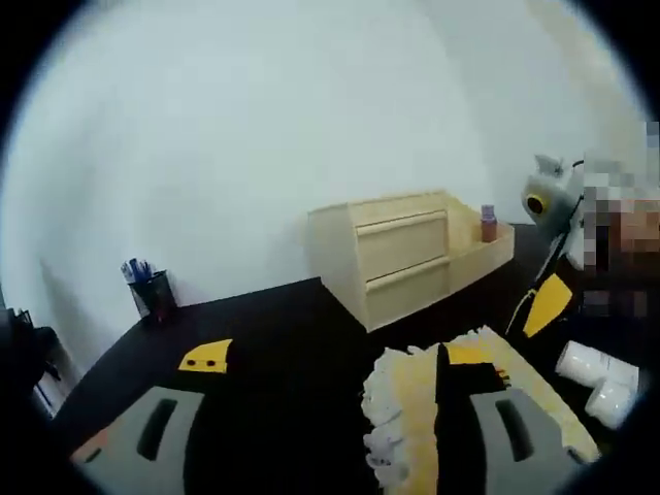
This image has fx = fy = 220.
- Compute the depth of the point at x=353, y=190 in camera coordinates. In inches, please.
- 19.7 inches
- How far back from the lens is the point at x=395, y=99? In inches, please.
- 20.2 inches
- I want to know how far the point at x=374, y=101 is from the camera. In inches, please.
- 19.5 inches
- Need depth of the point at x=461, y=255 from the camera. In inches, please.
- 10.6 inches
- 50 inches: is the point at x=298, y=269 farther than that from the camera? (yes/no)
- no
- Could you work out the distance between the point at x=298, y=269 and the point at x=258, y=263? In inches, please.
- 3.6 inches
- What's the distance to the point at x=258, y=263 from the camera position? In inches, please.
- 17.9 inches
